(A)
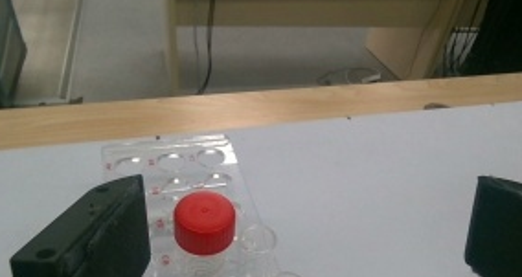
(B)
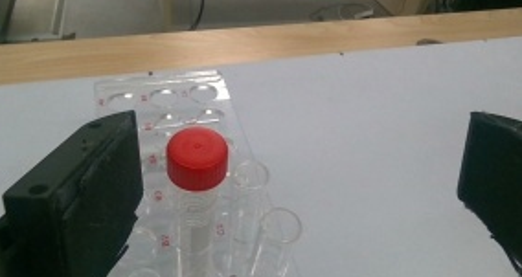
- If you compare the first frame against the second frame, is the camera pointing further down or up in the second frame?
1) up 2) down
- 2
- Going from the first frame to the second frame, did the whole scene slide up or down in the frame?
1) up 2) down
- 1
